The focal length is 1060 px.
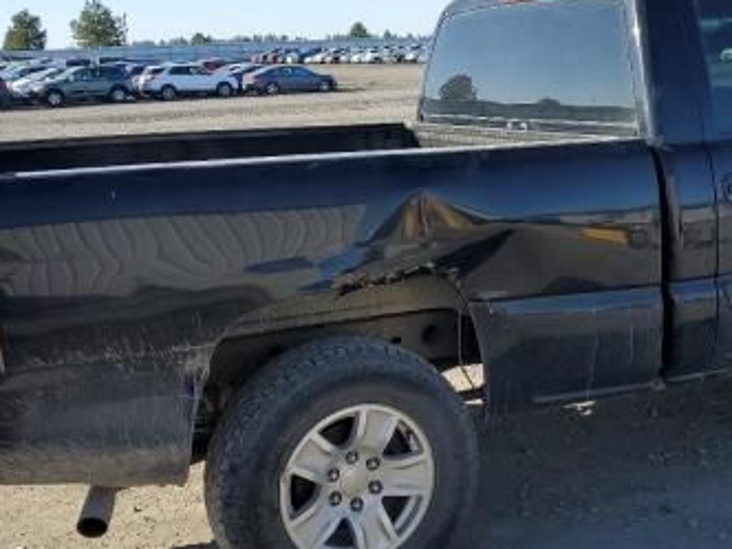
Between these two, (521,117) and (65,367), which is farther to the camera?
(521,117)

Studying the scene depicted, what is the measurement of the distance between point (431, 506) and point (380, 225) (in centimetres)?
93

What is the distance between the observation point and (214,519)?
10.8 ft

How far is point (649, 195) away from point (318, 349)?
1299 millimetres

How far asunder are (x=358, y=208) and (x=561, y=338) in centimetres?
89

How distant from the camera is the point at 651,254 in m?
3.73

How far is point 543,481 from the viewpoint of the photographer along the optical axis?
4.33 meters

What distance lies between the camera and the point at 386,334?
384cm

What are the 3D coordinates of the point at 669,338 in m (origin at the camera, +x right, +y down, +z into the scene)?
(1.12, 0.24, 3.85)

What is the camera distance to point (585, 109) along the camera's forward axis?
416cm

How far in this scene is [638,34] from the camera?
3.90 m

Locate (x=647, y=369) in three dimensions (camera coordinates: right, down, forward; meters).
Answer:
(1.03, 0.35, 3.83)

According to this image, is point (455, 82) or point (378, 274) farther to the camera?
point (455, 82)

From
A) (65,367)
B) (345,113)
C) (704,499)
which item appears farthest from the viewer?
(345,113)

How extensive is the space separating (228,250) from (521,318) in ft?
3.42

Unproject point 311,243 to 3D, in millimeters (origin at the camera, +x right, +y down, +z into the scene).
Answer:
(-162, -95, 3274)

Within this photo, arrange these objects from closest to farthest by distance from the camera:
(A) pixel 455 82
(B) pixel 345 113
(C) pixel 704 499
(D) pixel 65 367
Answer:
(D) pixel 65 367 → (C) pixel 704 499 → (A) pixel 455 82 → (B) pixel 345 113

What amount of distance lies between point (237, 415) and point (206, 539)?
37.8 inches

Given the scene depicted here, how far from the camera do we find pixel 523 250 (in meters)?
3.55

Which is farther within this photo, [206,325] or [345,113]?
[345,113]

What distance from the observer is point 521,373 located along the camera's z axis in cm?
365

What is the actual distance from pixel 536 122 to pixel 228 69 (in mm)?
48769

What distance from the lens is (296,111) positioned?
3432 centimetres
